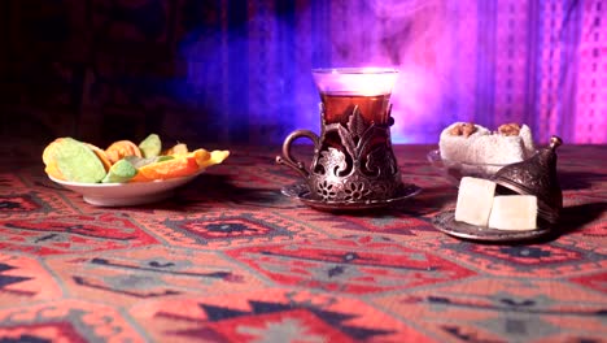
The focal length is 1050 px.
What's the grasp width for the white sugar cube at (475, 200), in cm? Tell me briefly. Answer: 2.5 cm
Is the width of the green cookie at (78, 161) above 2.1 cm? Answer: Yes.
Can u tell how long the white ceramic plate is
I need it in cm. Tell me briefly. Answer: Approximately 12.5 cm.
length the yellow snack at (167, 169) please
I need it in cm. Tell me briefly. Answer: I'd put the yellow snack at (167, 169) at 5.6 cm.
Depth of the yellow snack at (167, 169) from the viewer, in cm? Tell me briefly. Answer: Somewhere near 87.2 cm.
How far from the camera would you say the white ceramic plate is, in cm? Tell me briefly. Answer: 86.9 cm, roughly.
